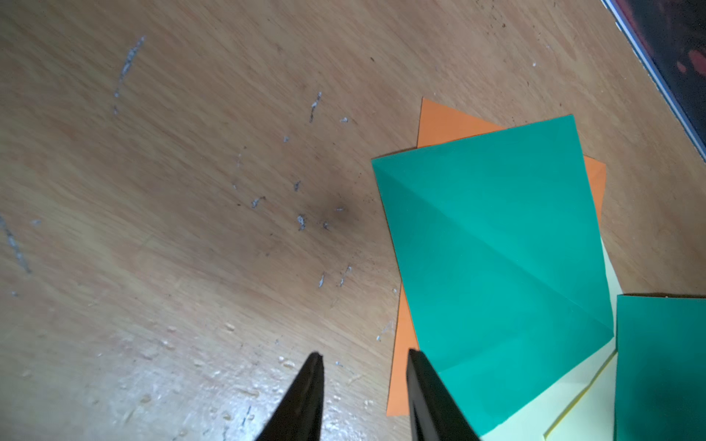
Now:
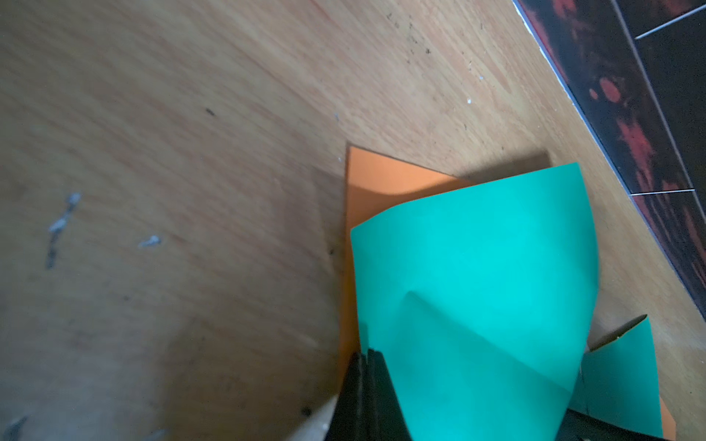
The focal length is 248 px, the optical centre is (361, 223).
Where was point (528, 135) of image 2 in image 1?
[589, 97]
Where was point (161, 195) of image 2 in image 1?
[349, 98]
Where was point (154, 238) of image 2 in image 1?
[345, 118]
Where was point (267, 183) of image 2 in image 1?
[394, 101]
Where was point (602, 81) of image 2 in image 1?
[691, 53]
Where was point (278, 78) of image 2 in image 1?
[405, 42]
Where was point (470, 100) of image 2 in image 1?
[535, 64]
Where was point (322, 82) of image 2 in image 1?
[429, 45]
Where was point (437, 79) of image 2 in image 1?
[509, 46]
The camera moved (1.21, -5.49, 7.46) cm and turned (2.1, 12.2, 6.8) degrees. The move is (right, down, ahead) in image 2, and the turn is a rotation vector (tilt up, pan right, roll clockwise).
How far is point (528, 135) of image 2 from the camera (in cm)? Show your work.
In image 1: (589, 97)
Lens distortion: small, but non-square pixels can throw off triangulation
Estimated depth ≈ 19.0 cm
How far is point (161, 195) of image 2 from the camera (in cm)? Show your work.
In image 1: (349, 98)
Lens distortion: small, but non-square pixels can throw off triangulation
Estimated depth ≈ 7.3 cm
